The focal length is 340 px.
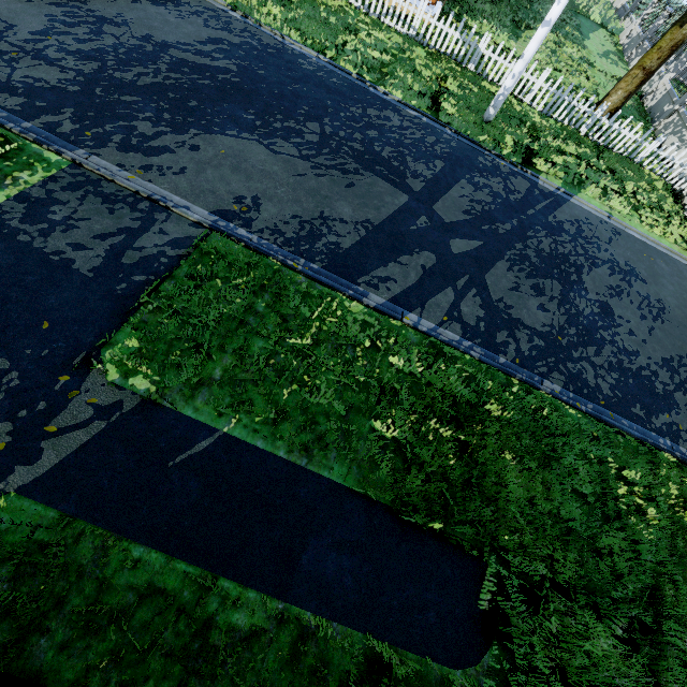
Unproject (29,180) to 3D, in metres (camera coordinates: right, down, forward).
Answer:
(-4.44, -2.30, 4.86)

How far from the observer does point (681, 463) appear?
20.5 ft

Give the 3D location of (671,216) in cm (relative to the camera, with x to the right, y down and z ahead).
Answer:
(1080, -419, 1131)

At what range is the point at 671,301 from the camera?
8789mm

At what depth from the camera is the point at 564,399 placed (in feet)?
19.6

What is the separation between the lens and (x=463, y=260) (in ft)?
23.0

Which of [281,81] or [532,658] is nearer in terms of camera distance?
[532,658]

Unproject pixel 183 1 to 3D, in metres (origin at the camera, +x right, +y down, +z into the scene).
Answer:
(-3.96, -8.44, 8.48)

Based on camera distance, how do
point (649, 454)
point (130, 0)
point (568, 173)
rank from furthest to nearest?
point (568, 173) > point (130, 0) > point (649, 454)

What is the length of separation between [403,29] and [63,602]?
1573cm

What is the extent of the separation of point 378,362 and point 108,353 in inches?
136

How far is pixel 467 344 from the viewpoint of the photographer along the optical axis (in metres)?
5.99

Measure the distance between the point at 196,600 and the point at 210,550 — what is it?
16.0 inches

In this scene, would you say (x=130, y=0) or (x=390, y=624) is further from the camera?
(x=130, y=0)

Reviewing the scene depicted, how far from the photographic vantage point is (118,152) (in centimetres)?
563

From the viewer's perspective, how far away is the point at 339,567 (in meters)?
3.70

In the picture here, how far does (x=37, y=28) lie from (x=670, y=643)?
46.0 feet

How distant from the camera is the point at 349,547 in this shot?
3.82 m

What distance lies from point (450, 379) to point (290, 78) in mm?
8090

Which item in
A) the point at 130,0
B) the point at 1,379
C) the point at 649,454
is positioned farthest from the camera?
the point at 130,0

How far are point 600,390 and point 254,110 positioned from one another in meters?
8.90

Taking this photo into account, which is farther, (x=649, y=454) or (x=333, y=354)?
(x=649, y=454)

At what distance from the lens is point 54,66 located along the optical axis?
20.0 ft
